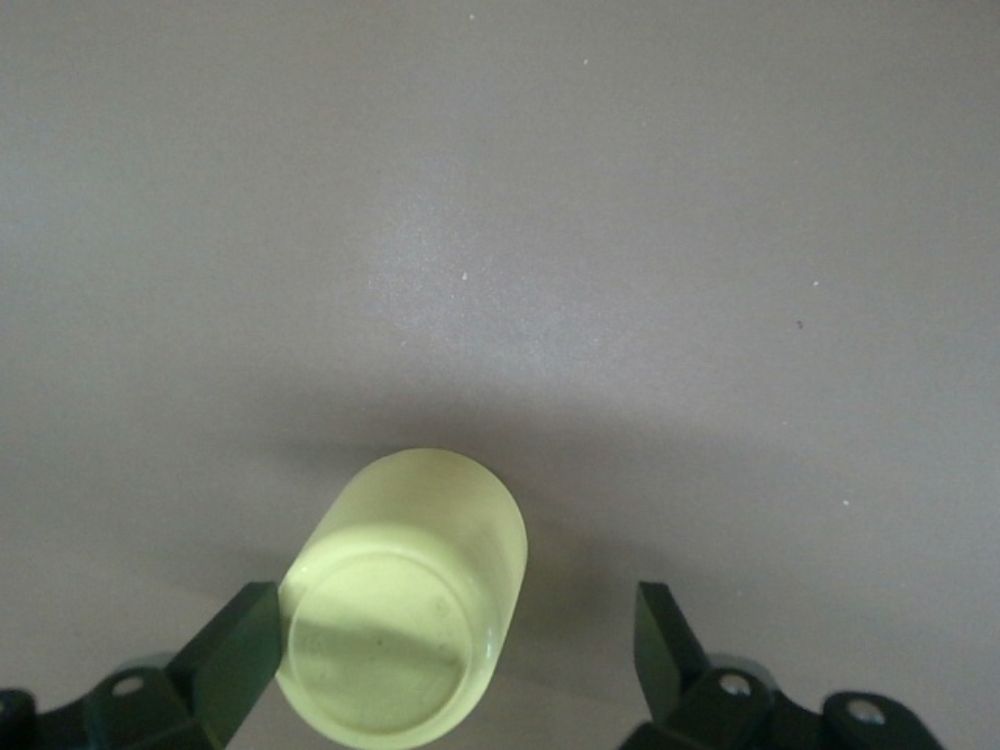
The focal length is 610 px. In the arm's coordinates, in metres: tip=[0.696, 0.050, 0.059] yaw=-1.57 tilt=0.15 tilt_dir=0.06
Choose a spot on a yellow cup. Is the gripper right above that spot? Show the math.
Yellow cup: at (400, 589)
Spot straight below the gripper: (464, 597)
Offset right in the picture ≈ -0.013 m
Offset up in the picture ≈ 0.009 m
Picture right, in the arm's axes = (cos(yaw), sin(yaw)) = (cos(-1.57), sin(-1.57)) = (0.001, -1.000)
Picture up, in the arm's axes = (-sin(yaw), cos(yaw)) = (1.000, 0.001)
Move = offset right * picture right + offset up * picture up = -0.013 * (0.001, -1.000) + 0.009 * (1.000, 0.001) = (0.009, 0.013) m
Target = tip + move = (0.696, 0.050) + (0.009, 0.013) = (0.705, 0.063) m
Length of the move = sqrt(0.009^2 + 0.013^2) = 0.016 m
Lined up (within 0.02 m)? 0.016 < 0.02, so yes
